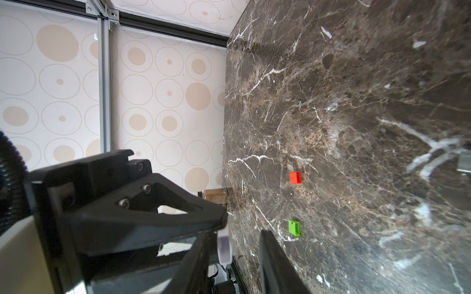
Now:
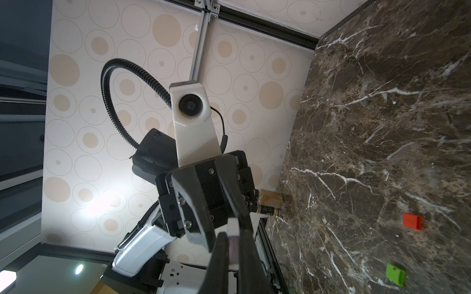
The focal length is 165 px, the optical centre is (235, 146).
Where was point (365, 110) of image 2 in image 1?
[260, 93]
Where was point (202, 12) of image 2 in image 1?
[98, 20]
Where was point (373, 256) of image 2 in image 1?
[282, 218]
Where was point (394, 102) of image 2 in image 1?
[273, 81]
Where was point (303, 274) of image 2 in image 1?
[248, 257]
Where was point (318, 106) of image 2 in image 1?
[235, 98]
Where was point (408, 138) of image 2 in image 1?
[284, 109]
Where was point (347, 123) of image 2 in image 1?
[253, 107]
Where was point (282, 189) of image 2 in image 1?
[225, 183]
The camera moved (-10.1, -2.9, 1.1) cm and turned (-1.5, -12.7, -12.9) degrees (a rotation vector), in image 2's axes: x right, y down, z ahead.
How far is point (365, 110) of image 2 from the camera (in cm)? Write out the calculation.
In image 1: (260, 93)
Lens distortion: small
Corrected for the turn = (260, 93) rotated by (1.5, 12.7, 12.9) degrees = (312, 96)
Parallax in x = 312 - 365 = -53 px
Pixels from centre = 312 - 235 = 77 px
Depth = (focal length * move right - pixels from centre * move ahead) / parallax = (165 * (-10.1) - 77 * 1.1) / (-53) = (-1666.5 - 84.7) / (-53) = -1751.2 / (-53) = 33.0 cm
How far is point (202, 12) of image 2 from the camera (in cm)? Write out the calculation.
In image 1: (98, 20)
Lens distortion: small, but non-square pixels can throw off triangulation
Estimated depth ~ 58.0 cm
